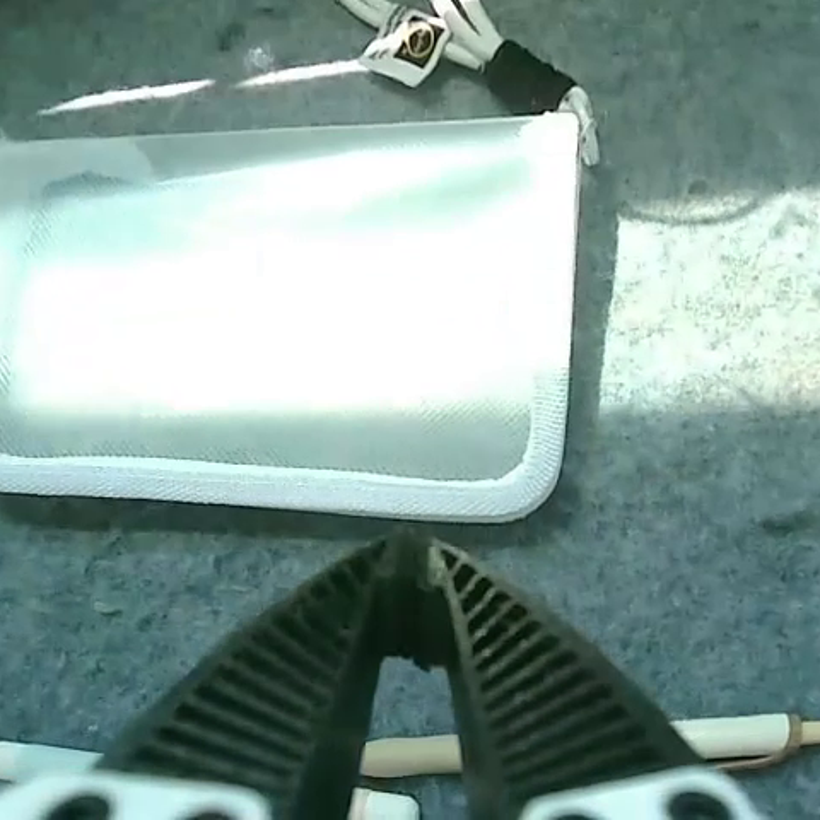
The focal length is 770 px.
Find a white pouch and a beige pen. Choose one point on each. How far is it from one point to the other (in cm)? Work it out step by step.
White pouch: at (262, 291), depth ~ 27.4 cm
Beige pen: at (721, 740), depth ~ 21.5 cm
Gap across the image ~ 19.7 cm
Depth gap = 27.4 - 21.5 = 5.9 cm
Straight-line distance = sqrt(gap across the image**2 + depth gap**2) = sqrt(19.7**2 + 5.9**2) = 20.6 cm
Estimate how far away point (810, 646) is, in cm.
22.4
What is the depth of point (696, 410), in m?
0.242
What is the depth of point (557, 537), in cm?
24.1
